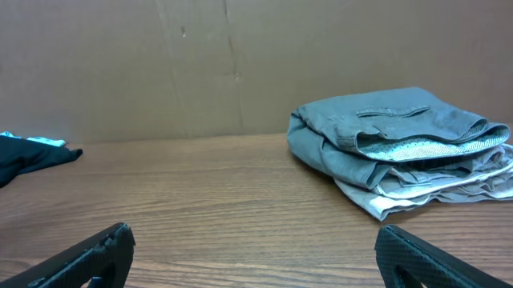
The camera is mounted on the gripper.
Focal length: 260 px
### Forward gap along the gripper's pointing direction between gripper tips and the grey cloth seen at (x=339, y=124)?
312 mm forward.

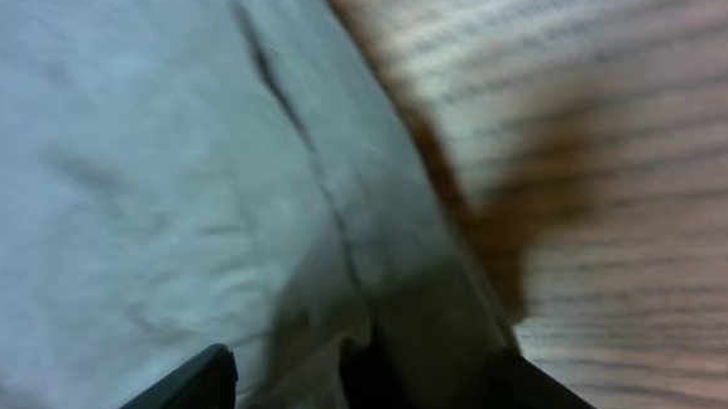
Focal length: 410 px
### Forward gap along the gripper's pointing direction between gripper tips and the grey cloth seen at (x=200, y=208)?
80 mm forward.

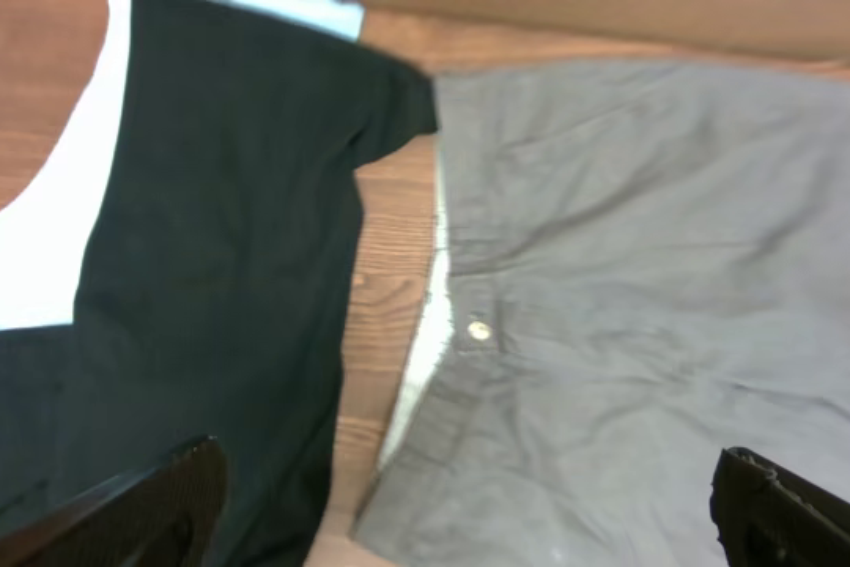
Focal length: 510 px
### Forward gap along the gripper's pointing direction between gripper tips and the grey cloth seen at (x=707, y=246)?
367 mm forward.

